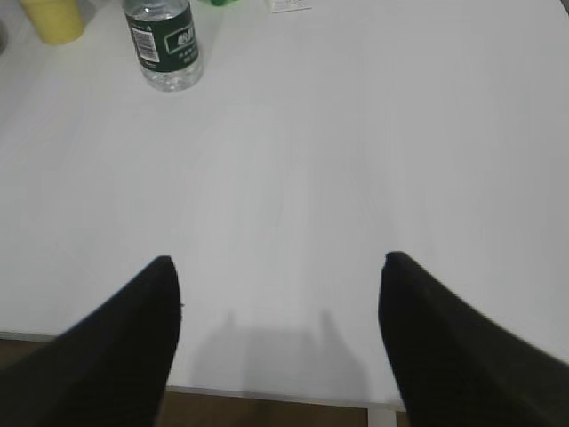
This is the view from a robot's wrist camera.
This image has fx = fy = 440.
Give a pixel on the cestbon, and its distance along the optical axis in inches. (164, 44), 15.2 inches
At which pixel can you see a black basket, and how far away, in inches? no black basket in this image
